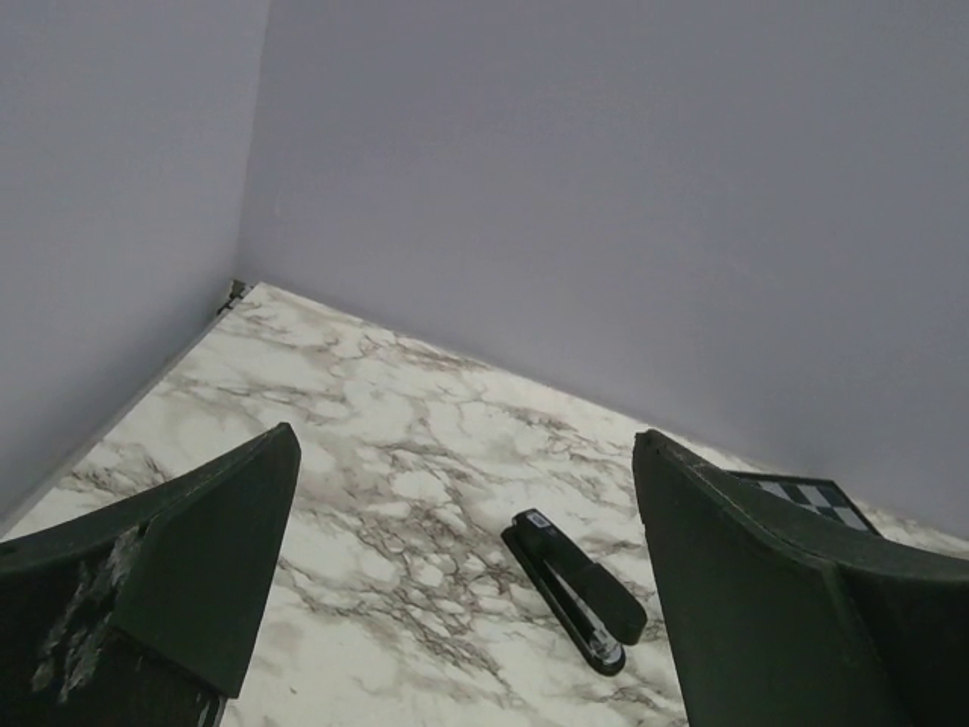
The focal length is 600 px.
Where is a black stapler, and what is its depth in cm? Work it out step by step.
Position in the image: (600, 614)
Edge pixels: (528, 510), (620, 643)
Size in pixels = √((620 - 528)² + (643 - 510)²) = 162 px
True size ≈ 13.5 cm
Distance = focal length · true size / size in pixels = 600 · 13.5 / 162 = 50.0 cm
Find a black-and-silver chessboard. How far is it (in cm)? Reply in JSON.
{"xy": [819, 496], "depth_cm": 78.1}
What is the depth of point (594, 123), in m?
0.630
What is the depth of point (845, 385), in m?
0.768
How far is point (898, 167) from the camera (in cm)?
62.4
